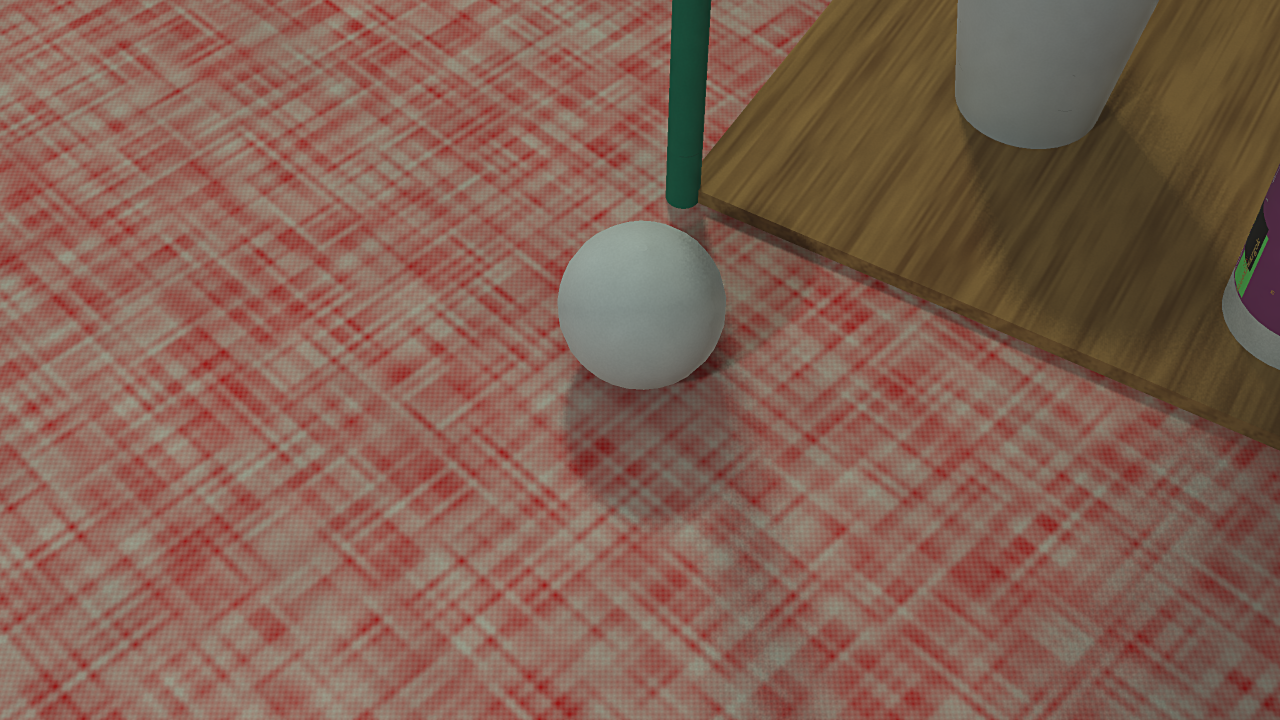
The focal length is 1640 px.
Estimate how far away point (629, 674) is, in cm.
49.6
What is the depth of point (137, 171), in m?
0.629
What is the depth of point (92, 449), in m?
0.547
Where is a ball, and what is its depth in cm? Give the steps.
Location: (641, 305)
Opposite edges: (642, 221), (642, 389)
Span in the image = 389 - 221 = 168 px
Physical span ≈ 5.5 cm
Depth = focal length · physical span / span in the image = 1640 · 5.5 / 168 = 53.7 cm
